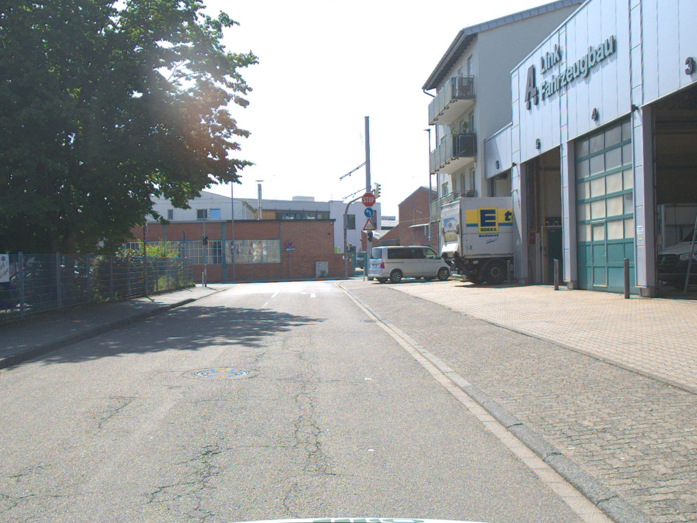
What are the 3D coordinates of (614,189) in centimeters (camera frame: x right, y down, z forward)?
(782, -201, 2092)

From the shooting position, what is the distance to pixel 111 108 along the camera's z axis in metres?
22.6

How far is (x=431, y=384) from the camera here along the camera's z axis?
874cm

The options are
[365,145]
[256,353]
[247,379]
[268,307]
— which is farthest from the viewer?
[365,145]

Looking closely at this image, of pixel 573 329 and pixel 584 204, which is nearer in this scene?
pixel 573 329

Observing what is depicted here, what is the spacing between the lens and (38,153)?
19.6 metres

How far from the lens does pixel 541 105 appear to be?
26.3 m

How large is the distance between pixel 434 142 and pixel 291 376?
38.1m

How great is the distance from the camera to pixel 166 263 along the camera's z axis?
111 ft

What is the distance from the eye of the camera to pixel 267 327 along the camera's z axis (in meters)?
15.9

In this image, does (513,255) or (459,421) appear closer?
(459,421)

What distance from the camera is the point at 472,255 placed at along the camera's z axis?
30373 mm

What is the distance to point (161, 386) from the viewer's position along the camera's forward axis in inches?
334

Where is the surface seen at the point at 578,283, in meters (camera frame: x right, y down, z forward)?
(7.73, 0.72, 23.84)

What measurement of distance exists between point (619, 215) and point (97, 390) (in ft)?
54.4

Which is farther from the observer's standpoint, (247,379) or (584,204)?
(584,204)

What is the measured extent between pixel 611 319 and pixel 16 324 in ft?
42.9

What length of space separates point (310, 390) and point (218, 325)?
8747 mm

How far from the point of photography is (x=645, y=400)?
22.7 feet

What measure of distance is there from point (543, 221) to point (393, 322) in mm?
15357

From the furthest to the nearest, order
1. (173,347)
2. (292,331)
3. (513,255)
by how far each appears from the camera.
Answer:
(513,255) → (292,331) → (173,347)

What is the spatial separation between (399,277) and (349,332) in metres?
24.3

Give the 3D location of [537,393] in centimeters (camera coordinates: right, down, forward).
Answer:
(204, 135, 763)
